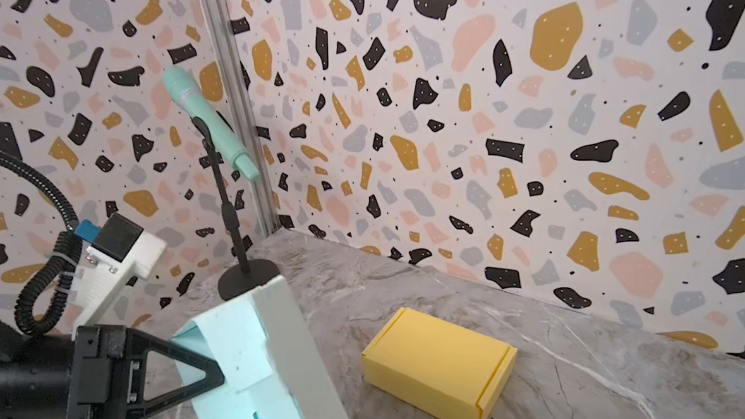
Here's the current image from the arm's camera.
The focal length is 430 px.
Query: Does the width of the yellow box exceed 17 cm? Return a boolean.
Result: False
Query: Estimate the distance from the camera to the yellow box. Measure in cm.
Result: 49.7 cm
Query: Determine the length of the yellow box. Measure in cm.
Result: 15.6 cm
